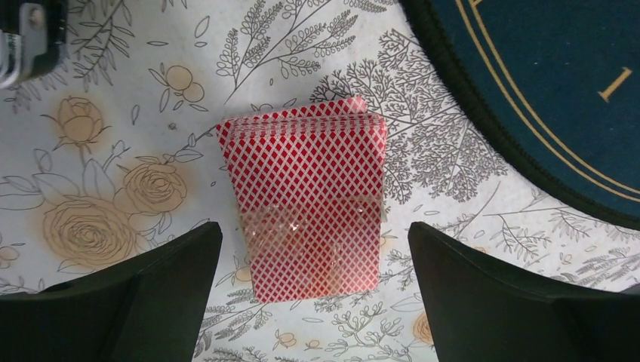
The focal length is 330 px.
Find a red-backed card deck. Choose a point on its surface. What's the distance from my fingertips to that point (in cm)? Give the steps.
Where the fingertips would meet: at (316, 225), depth ≈ 14.9 cm
Red-backed card deck: at (303, 152), depth ≈ 13.0 cm
Ahead = object depth − fingertip depth = 13.0 − 14.9 = -1.9 cm
Right of the fingertips ≈ -0.5 cm
Down from the fingertips ≈ -3.1 cm
Distance = √(ahead² + right² + down²) = √((-1.9)² + (-0.5)² + (-3.1)²) = 3.7 cm
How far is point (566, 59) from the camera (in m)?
0.15
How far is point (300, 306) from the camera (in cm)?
19.9
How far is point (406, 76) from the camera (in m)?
0.14
